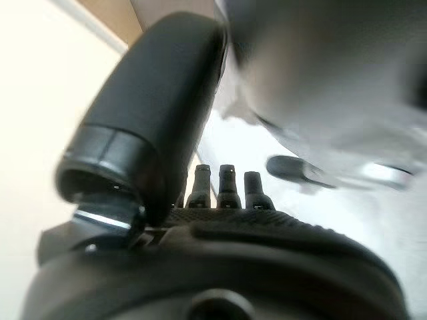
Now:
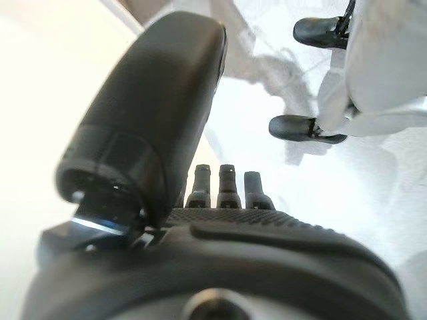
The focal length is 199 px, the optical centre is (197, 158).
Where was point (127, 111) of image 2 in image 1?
on the gripper
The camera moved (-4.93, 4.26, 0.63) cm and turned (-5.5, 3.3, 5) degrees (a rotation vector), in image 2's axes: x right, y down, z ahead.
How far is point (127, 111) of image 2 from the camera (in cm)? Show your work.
In image 1: it moves with the camera, so can't triangulate
Depth: about 5.2 cm
